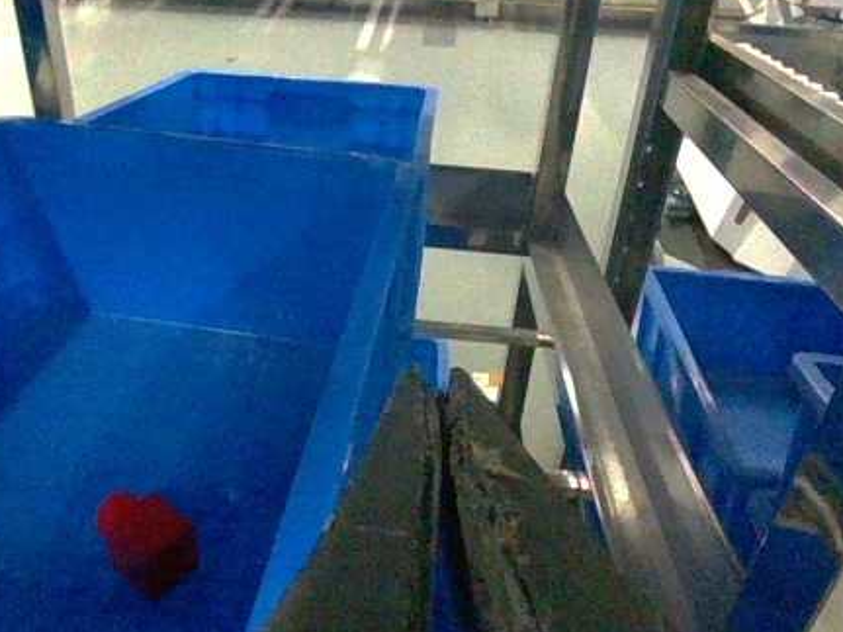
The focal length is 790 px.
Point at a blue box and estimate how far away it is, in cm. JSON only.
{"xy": [42, 319], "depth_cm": 63.2}
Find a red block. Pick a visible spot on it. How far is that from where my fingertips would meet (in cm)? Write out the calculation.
Where the fingertips would meet: pixel (431, 390), depth ≈ 10.1 cm
Red block: pixel (149, 537), depth ≈ 40.3 cm
Forward = object depth - fingertip depth = 40.3 - 10.1 = 30.2 cm
Right of the fingertips ≈ -11.8 cm
Down from the fingertips ≈ 14.4 cm
Distance = √(forward² + right² + down²) = √(30.2² + (-11.8)² + 14.4²) = 35.5 cm
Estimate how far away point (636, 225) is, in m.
0.981
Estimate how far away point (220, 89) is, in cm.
102.4
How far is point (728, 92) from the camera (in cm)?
82.3
